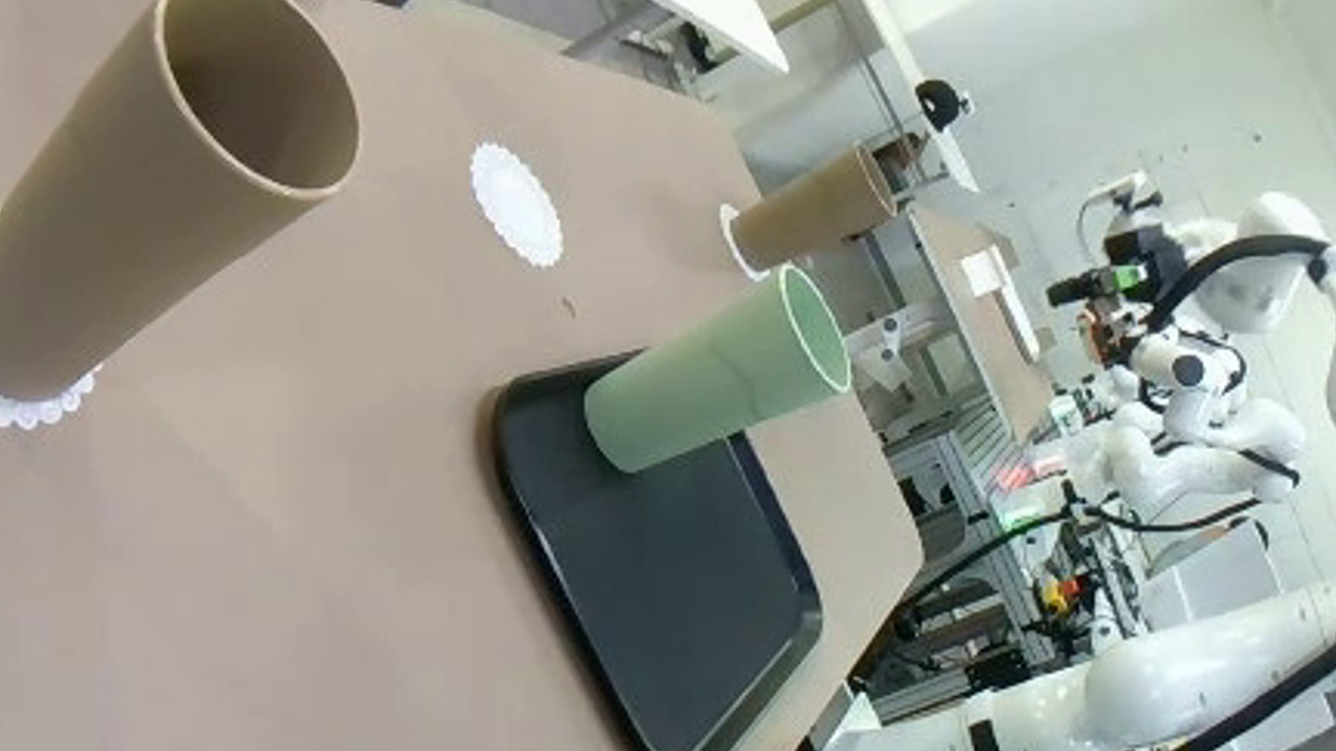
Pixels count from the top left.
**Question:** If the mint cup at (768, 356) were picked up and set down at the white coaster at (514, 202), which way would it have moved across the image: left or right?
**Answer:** left

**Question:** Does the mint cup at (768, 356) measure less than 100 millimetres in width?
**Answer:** yes

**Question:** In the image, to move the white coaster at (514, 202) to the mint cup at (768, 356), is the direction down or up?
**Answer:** down

